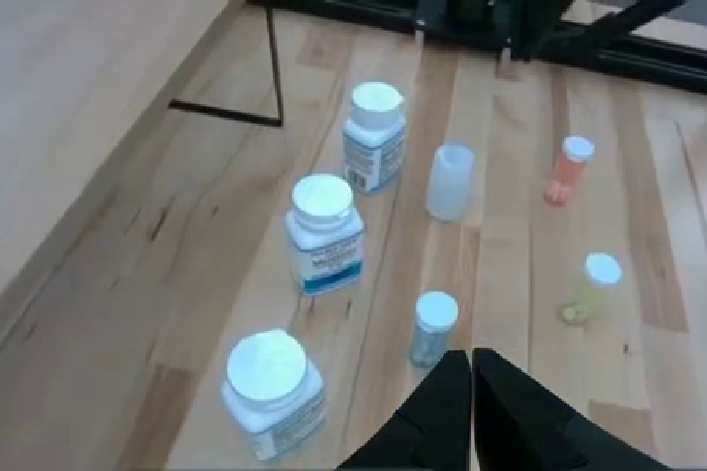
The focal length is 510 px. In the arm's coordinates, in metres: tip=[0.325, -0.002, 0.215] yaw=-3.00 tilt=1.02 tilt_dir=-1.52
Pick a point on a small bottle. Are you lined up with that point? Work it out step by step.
Small bottle: at (322, 219)
Where the gripper would land if it went straight down: below the picture
Gap right in the picture ~ -0.055 m
Gap up in the picture ~ 0.177 m
Picture right, in the arm's axes = (cos(yaw), sin(yaw)) = (cos(-3.00), sin(-3.00)) = (-0.990, -0.141)
Picture up, in the arm's axes = (-sin(yaw), cos(yaw)) = (0.141, -0.990)
Move = gap right * picture right + gap up * picture up = -0.055 * (-0.990, -0.141) + 0.177 * (0.141, -0.990) = (0.079, -0.167) m
Goal = tip + move = (0.325, -0.002) + (0.079, -0.167) = (0.404, -0.169) m
Length of the move = sqrt(0.079**2 + (-0.167)**2) = 0.185 m
Lined up (within 0.02 m)? 0.185 >= 0.02, so no
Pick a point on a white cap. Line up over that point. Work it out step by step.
White cap: at (437, 310)
Where the gripper would land if it went straight down: below the picture
Gap right in the picture ~ 0.023 m
Gap up in the picture ~ 0.130 m
Picture right, in the arm's axes = (cos(yaw), sin(yaw)) = (cos(-3.00), sin(-3.00)) = (-0.990, -0.141)
Picture up, in the arm's axes = (-sin(yaw), cos(yaw)) = (0.141, -0.990)
Move = gap right * picture right + gap up * picture up = 0.023 * (-0.990, -0.141) + 0.130 * (0.141, -0.990) = (-0.004, -0.132) m
Goal = tip + move = (0.325, -0.002) + (-0.004, -0.132) = (0.321, -0.134) m
Length of the move = sqrt((-0.004)**2 + (-0.132)**2) = 0.132 m
Lined up before moving (within 0.02 m)? 0.132 >= 0.02, so no
